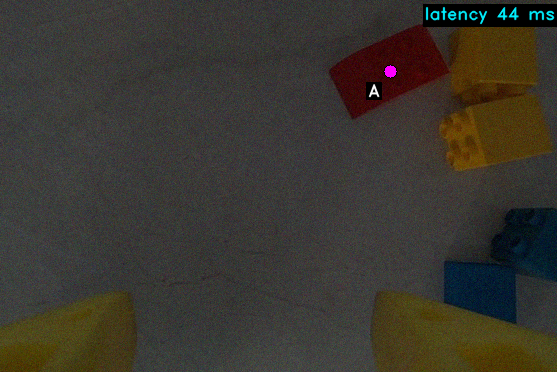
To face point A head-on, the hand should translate 75 mm to the right and 1 mm up.
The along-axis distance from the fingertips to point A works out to 168 mm.
